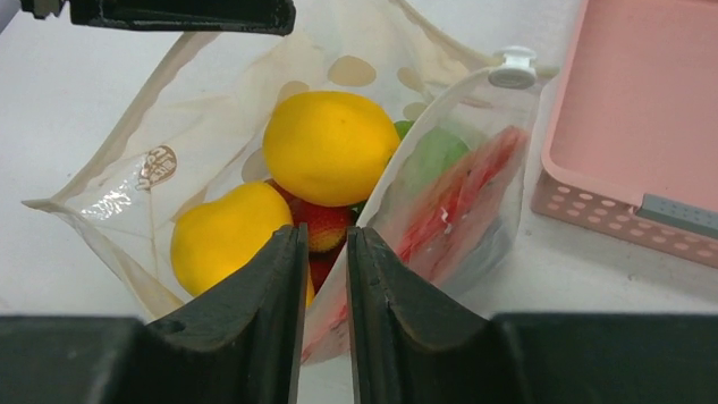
Carrying the lemon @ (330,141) to the basket @ (681,148) means a horizontal move to the right in the frame.
Pushing the basket @ (681,148) to the lemon moves it, in depth from the camera, closer
